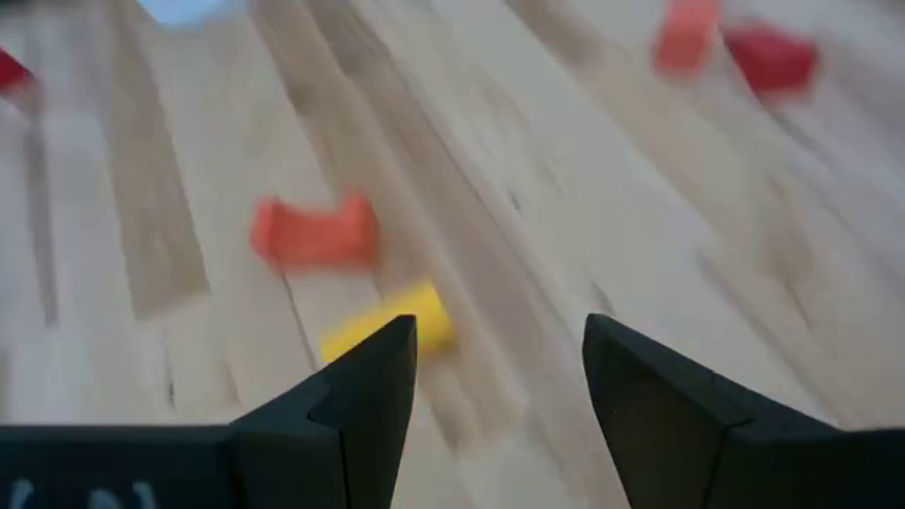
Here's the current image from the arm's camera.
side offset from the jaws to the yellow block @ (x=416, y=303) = left: 3.0 centimeters
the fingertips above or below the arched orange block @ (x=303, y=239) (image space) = below
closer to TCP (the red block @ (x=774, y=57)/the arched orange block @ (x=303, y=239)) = the arched orange block
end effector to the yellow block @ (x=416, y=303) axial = 10.1 centimeters
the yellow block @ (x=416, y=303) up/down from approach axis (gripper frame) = down: 4.1 centimeters
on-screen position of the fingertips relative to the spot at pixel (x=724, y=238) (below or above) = below
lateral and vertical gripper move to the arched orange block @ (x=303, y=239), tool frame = left: 9.5 centimeters; down: 2.2 centimeters
